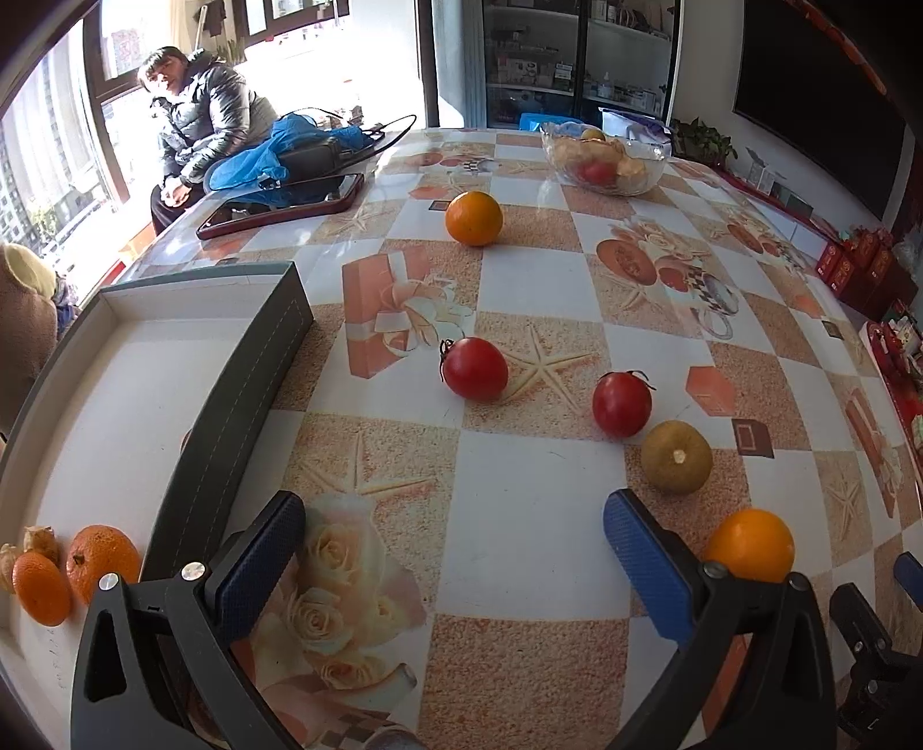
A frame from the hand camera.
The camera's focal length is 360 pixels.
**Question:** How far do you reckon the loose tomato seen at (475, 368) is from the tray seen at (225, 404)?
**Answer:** 9.0 cm.

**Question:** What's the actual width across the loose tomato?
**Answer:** 2.5 cm.

